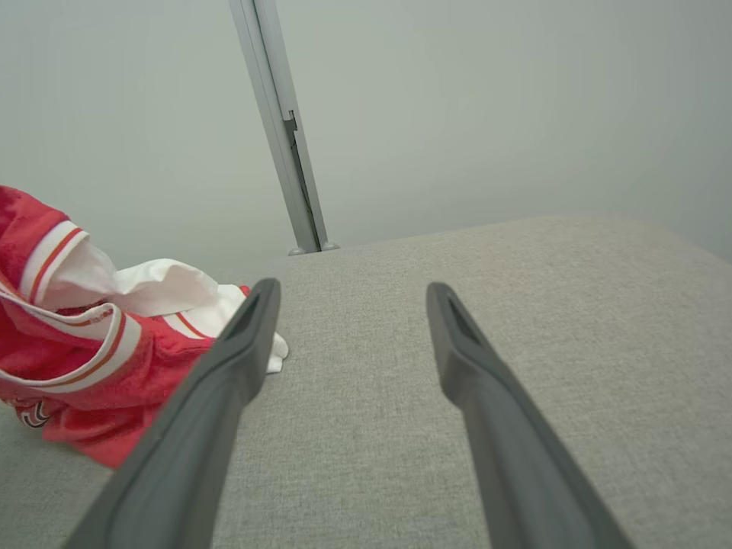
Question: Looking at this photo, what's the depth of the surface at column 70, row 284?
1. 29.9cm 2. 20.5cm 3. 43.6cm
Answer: 2

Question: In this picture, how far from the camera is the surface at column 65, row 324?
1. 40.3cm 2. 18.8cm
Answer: 2

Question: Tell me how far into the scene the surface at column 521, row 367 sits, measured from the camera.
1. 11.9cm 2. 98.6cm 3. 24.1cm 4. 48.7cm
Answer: 3

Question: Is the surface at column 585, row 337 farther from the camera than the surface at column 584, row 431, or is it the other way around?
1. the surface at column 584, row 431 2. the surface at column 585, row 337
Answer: 2

